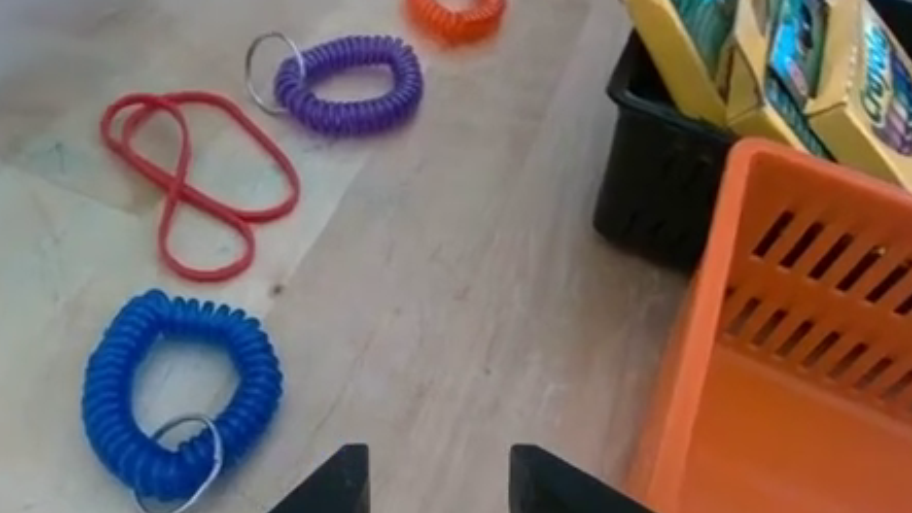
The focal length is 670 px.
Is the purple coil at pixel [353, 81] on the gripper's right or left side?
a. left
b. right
a
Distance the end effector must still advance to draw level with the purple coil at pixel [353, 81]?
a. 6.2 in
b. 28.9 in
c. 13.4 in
a
